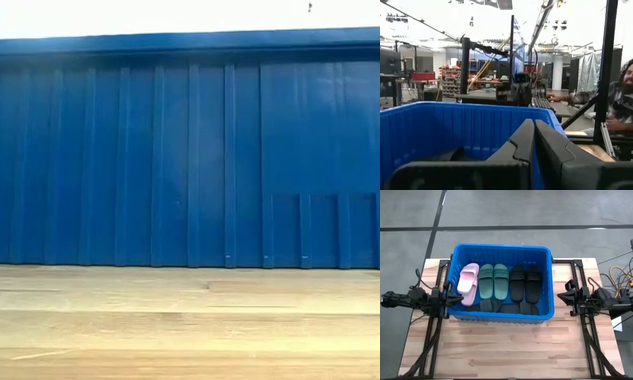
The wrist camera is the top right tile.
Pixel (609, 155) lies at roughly 0.670 m from the camera.
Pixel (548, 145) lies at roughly 0.072 m from the camera.
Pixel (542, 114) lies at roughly 0.486 m from the camera.
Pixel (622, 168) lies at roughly 0.033 m from the camera.
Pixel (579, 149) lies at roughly 0.065 m from the camera.
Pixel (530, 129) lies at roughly 0.086 m from the camera.
